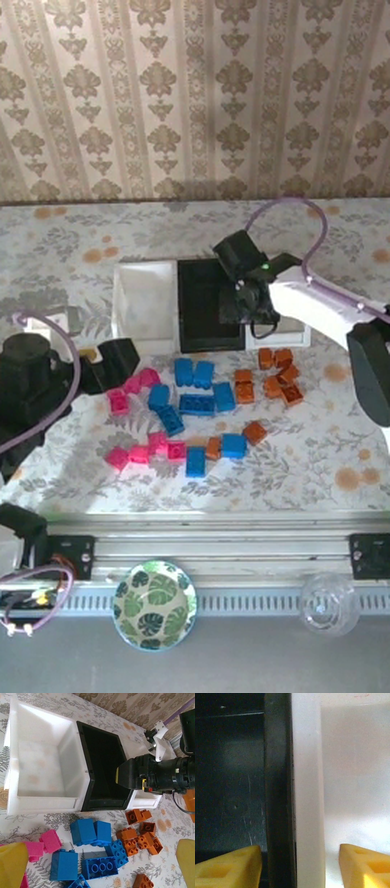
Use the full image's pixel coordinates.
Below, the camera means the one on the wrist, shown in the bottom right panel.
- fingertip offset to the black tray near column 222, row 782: left: 6.7cm, up: 1.8cm, forward: 6.2cm
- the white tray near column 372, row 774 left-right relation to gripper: right
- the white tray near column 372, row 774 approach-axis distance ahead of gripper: 5.1cm
